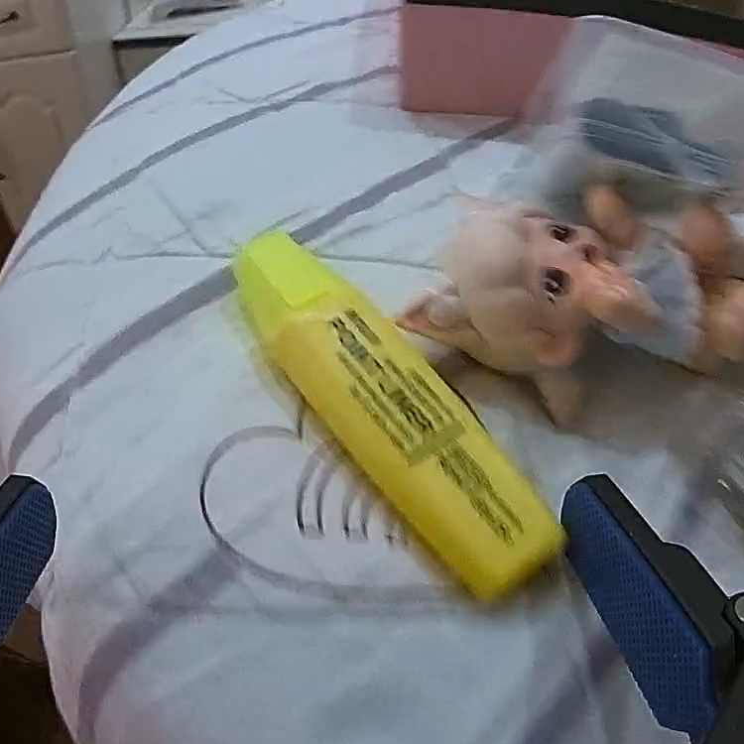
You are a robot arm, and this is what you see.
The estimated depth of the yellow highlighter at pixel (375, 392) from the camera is twelve centimetres.
